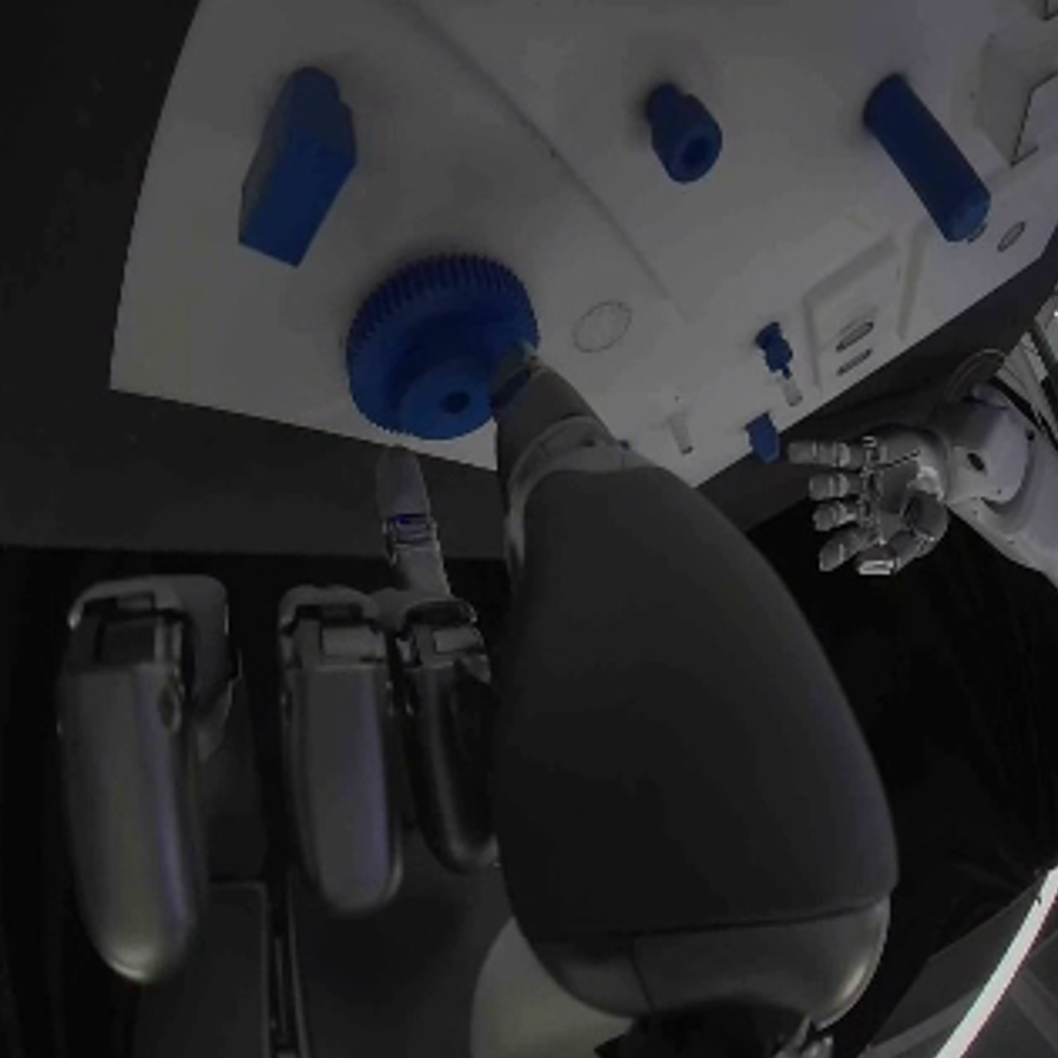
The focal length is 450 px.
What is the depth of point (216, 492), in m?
0.170
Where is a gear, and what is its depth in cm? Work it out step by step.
Position in the image: (438, 344)
Edges: (381, 428), (490, 258)
Size in the image = sqrt((490 - 381)^2 + (428 - 258)^2) = 202 px
Actual size: about 5.4 cm
Depth = focal length * actual size / size in the image = 450 * 5.4 / 202 = 12.0 cm
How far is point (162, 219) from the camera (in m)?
0.073
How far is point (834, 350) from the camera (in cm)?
21.5
